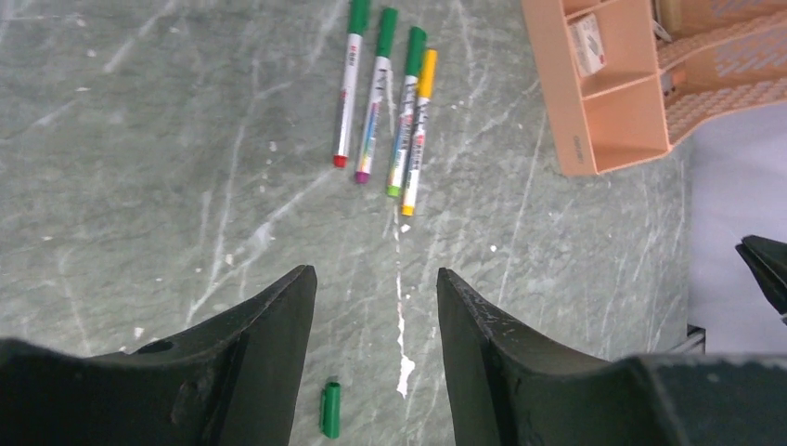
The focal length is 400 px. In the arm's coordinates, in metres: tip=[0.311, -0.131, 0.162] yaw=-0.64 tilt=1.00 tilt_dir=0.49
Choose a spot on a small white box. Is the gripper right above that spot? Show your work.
Small white box: pixel (586, 36)
Spot straight below the gripper: (259, 244)
Error right in the picture ≈ 0.310 m
Error up in the picture ≈ 0.205 m
Picture right, in the arm's axes = (cos(yaw), sin(yaw)) = (cos(-0.64), sin(-0.64)) = (0.802, -0.597)
Picture up, in the arm's axes = (-sin(yaw), cos(yaw)) = (0.597, 0.802)
Move = error right * picture right + error up * picture up = 0.310 * (0.802, -0.597) + 0.205 * (0.597, 0.802) = (0.371, -0.021) m
Goal = tip + move = (0.311, -0.131) + (0.371, -0.021) = (0.682, -0.152) m
Length of the move = sqrt(0.371^2 + (-0.021)^2) = 0.372 m
Lined up (within 0.02 m)? 0.372 >= 0.02, so no
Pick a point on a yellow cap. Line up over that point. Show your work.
Yellow cap: pixel (430, 56)
Spot straight below the gripper: (259, 244)
Error right in the picture ≈ 0.137 m
Error up in the picture ≈ 0.157 m
Picture right, in the arm's axes = (cos(yaw), sin(yaw)) = (cos(-0.64), sin(-0.64)) = (0.802, -0.597)
Picture up, in the arm's axes = (-sin(yaw), cos(yaw)) = (0.597, 0.802)
Move = error right * picture right + error up * picture up = 0.137 * (0.802, -0.597) + 0.157 * (0.597, 0.802) = (0.204, 0.044) m
Goal = tip + move = (0.311, -0.131) + (0.204, 0.044) = (0.515, -0.087) m
Length of the move = sqrt(0.204^2 + 0.044^2) = 0.209 m
Already lined up (within 0.02 m)? 0.209 >= 0.02, so no
